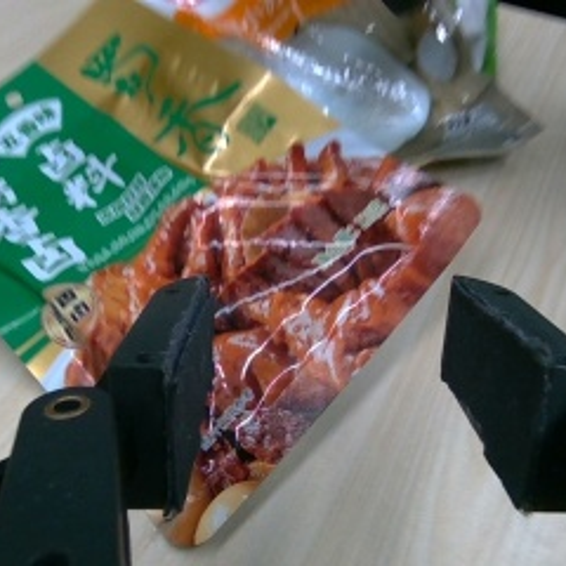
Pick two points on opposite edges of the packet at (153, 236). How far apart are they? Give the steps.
True size ≈ 15.4 cm
Opposite edges: (22, 357), (304, 100)
Size in pixels = sqrt((304 - 22)^2 + (357 - 100)^2) = 382 px
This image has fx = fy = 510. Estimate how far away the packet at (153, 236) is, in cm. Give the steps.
Distance from the camera = focal length * true size / size in pixels = 510 * 15.4 / 382 = 20.6 cm
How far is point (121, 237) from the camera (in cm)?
20.9
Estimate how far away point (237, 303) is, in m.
0.185
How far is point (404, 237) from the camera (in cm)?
20.0
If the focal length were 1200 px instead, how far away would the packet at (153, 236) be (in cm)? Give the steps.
Distance from the camera = focal length * true size / size in pixels = 1200 * 15.4 / 382 = 48.4 cm
